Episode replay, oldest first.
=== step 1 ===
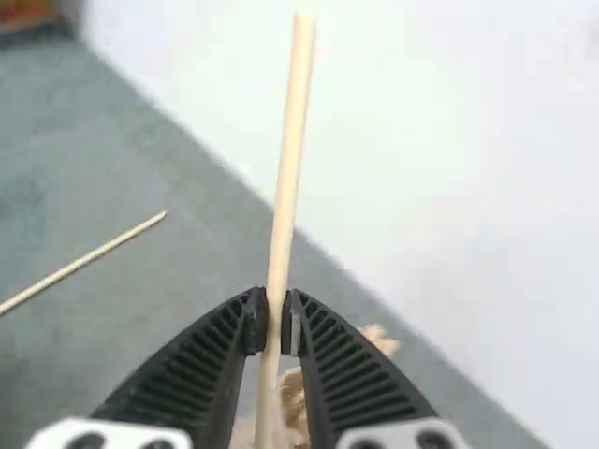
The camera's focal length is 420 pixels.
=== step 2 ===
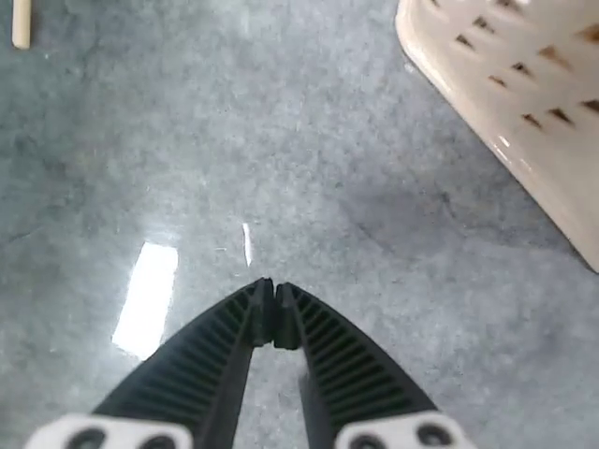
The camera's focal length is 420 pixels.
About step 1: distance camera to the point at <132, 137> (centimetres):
50.7
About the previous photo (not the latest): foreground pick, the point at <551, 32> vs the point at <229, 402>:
point at <229, 402>
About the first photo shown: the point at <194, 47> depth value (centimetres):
47.9
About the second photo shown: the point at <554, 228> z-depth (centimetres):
16.7
